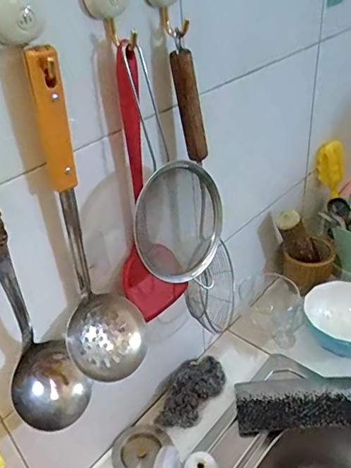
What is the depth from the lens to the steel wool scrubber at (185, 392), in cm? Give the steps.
Edges: (215, 358), (161, 427)
Real size across the line of sight ≈ 13.9 cm
Size in the image = √((215 − 161)² + (427 − 358)²) = 88 px
Focal length ≈ 440 px
Distance = focal length × real size ÷ size in the image = 440 × 13.9 ÷ 88 = 69.5 cm
